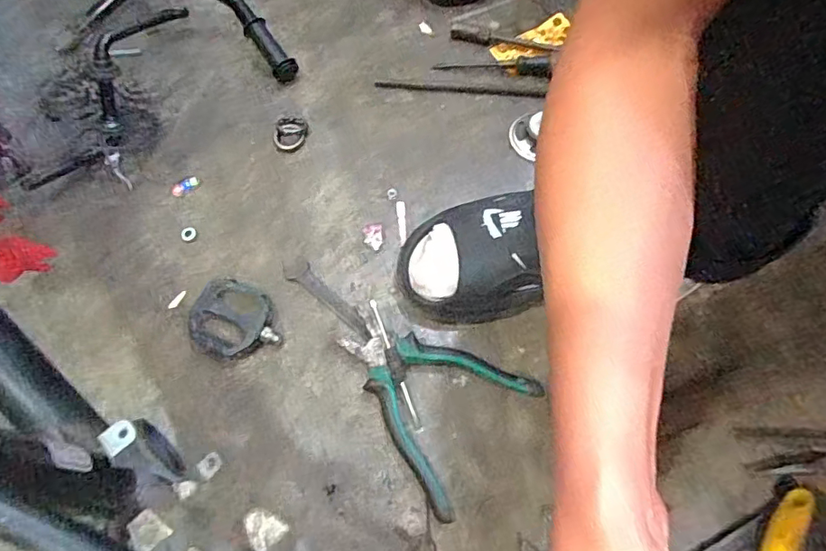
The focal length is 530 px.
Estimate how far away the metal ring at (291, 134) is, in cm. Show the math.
Edge pixels: (273, 134), (308, 134)
True span parallel to the image plane ≈ 4.2 cm
Apparent span = 308 - 273 = 35 px
Depth = focal length · true span / apparent span = 530 · 4.2 / 35 = 63.6 cm
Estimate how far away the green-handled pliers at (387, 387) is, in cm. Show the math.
Edge pixels: (339, 340), (451, 522)
True span parallel to the image plane ≈ 19.3 cm
Apparent span = √((451 - 339)² + (522 - 340)²) = 214 px
Depth = focal length · true span / apparent span = 530 · 19.3 / 214 = 47.8 cm
